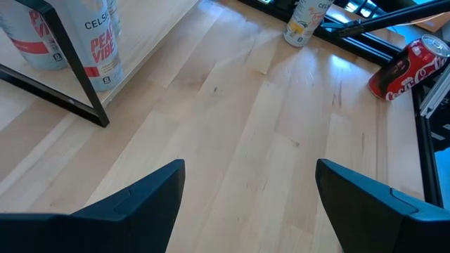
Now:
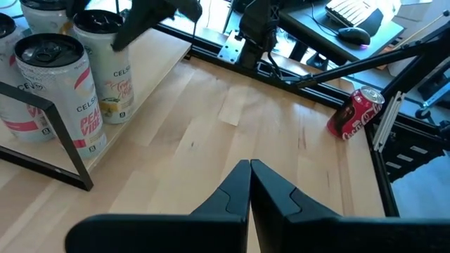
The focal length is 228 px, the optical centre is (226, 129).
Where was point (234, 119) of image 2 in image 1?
[263, 67]
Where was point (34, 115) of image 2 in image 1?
[42, 35]
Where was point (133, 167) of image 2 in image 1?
[151, 108]
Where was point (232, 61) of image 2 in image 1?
[266, 0]
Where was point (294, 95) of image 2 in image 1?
[334, 45]
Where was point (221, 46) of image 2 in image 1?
out of view
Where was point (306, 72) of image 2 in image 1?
[350, 20]
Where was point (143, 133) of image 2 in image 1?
[162, 72]
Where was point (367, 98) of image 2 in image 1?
[429, 49]
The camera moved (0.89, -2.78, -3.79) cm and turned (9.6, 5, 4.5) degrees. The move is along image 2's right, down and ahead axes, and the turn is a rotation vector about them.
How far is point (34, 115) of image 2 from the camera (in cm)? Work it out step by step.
Match in image 1: (42, 35)
Lens distortion: small
Without the rotation = (42, 35) rotated by (-9.6, -5, -4.5) degrees = (11, 87)
Disparity in y = 87 - 115 = -28 px
Pixels from centre = 87 - 129 = -42 px
Depth = (focal length * move down - pixels from centre * move ahead) / disparity = (228 * (-2.78) - (-42) * (-3.79)) / (-28) = (-633.84 - 159.18) / (-28) = -793.02 / (-28) = 28.3 cm
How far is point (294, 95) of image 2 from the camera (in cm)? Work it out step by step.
Match in image 1: (334, 45)
Lens distortion: small
Without the rotation = (334, 45) rotated by (-9.6, -5, -4.5) degrees = (301, 82)
Disparity in y = 82 - 95 = -13 px
Pixels from centre = 82 - 129 = -47 px
Depth = (focal length * move down - pixels from centre * move ahead) / disparity = (228 * (-2.78) - (-47) * (-3.79)) / (-13) = (-633.84 - 178.13) / (-13) = -811.97 / (-13) = 62.5 cm
